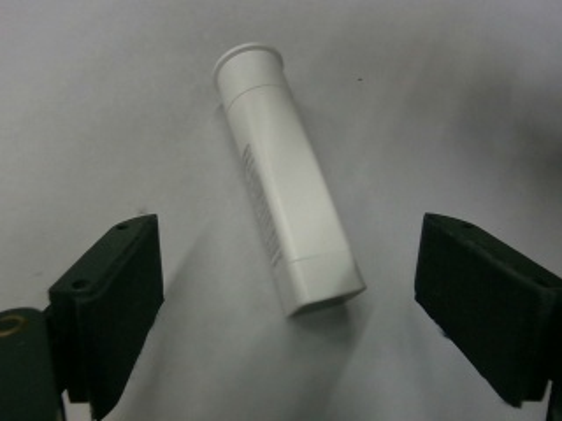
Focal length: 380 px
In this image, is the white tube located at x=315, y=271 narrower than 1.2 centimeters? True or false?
False.
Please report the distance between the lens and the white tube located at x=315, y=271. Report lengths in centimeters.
That's 10.2 centimeters.
